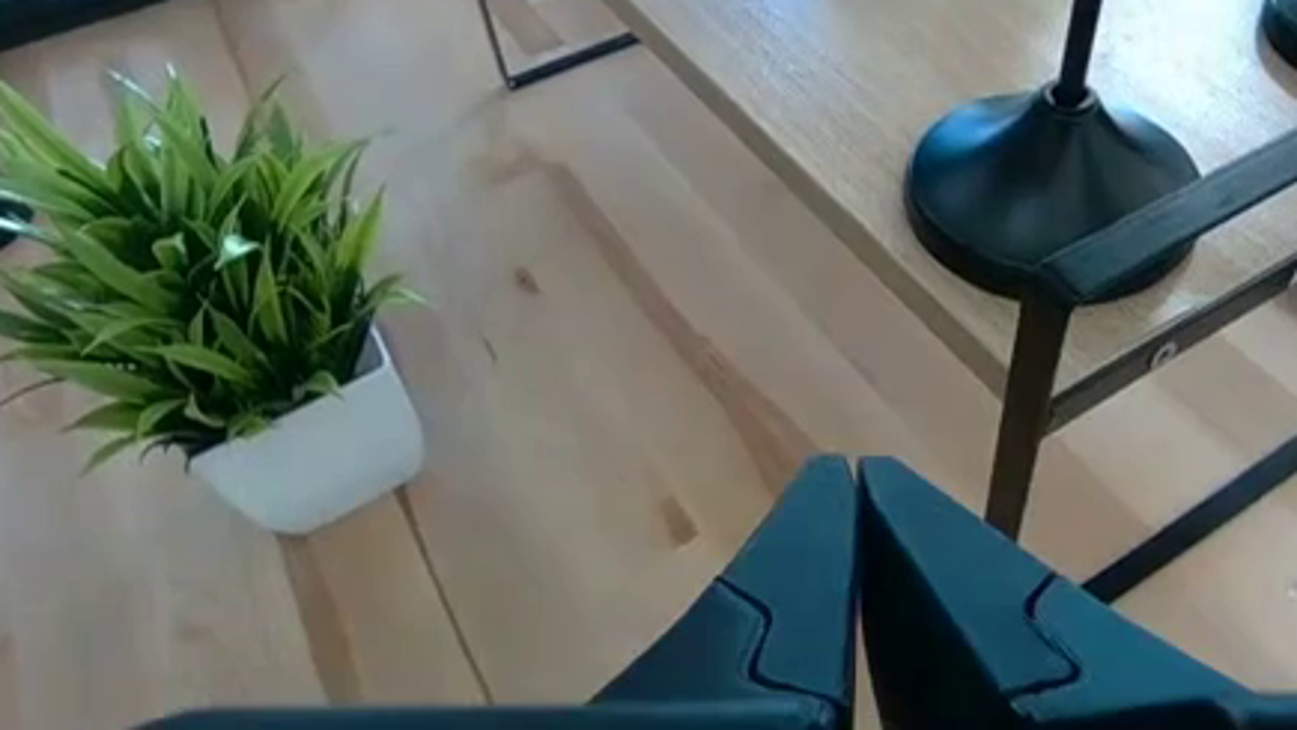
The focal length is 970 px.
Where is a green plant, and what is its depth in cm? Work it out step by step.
Position in the image: (198, 302)
Opposite edges: (167, 444), (178, 75)
Span in the image = √((178 - 167)² + (444 - 75)²) = 369 px
Physical span ≈ 11.0 cm
Distance from the camera = focal length × physical span / span in the image = 970 × 11.0 / 369 = 28.9 cm
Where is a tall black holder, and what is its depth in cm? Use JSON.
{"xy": [1039, 165], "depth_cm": 21.0}
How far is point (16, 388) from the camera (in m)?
0.400
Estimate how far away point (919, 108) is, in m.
0.258
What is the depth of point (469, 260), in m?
0.438
